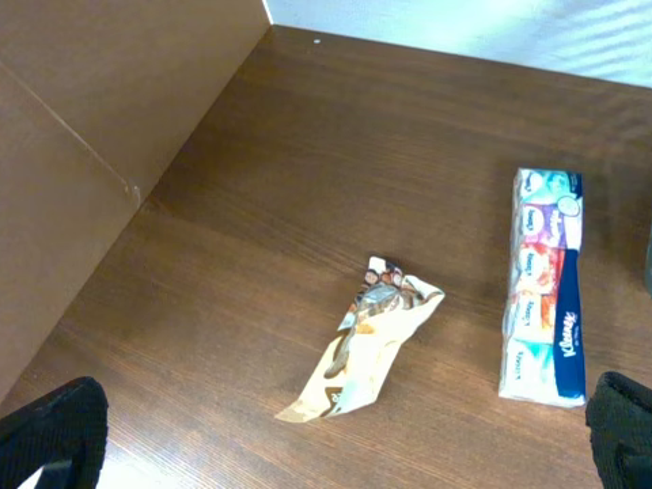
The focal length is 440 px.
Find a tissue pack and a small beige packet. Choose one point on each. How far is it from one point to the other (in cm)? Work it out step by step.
Tissue pack: pixel (545, 285), depth ≈ 46.1 cm
Small beige packet: pixel (361, 340), depth ≈ 47.2 cm
Difference across the image ≈ 20.1 cm
Depth difference = 47.2 - 46.1 = 1.1 cm
Distance = √(difference across the image² + depth difference²) = √(20.1² + 1.1²) = 20.1 cm
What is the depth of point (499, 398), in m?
0.473
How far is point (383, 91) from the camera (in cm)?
70.5
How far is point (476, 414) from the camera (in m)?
0.469
